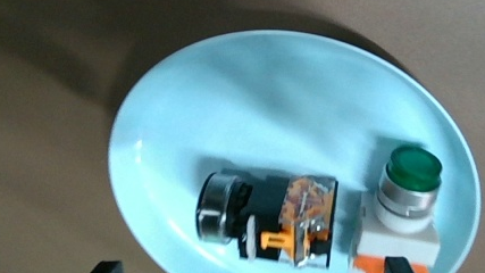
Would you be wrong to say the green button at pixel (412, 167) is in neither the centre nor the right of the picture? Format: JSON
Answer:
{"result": "yes"}
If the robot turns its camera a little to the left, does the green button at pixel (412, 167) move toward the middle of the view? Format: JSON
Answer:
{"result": "no"}
